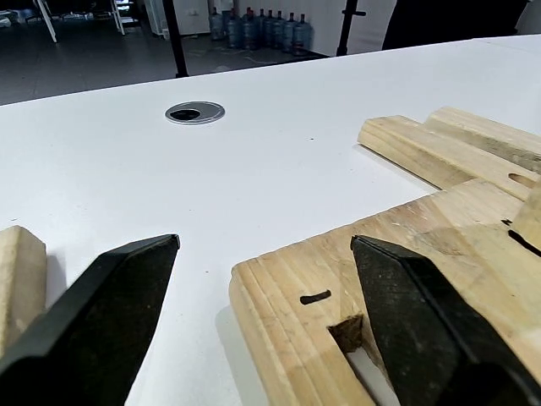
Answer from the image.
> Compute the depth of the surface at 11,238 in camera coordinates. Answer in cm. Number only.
10.4
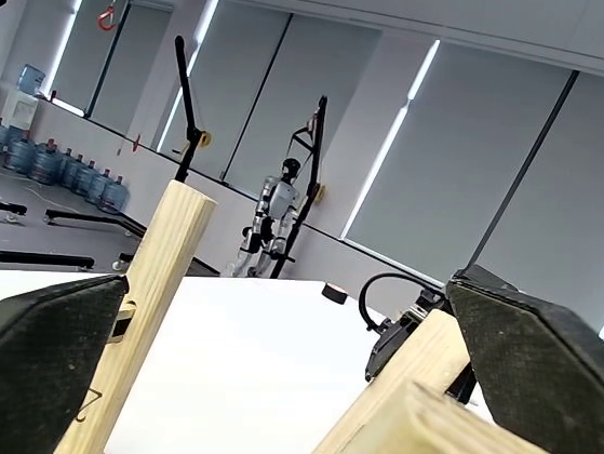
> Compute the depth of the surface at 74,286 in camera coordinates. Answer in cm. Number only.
7.3
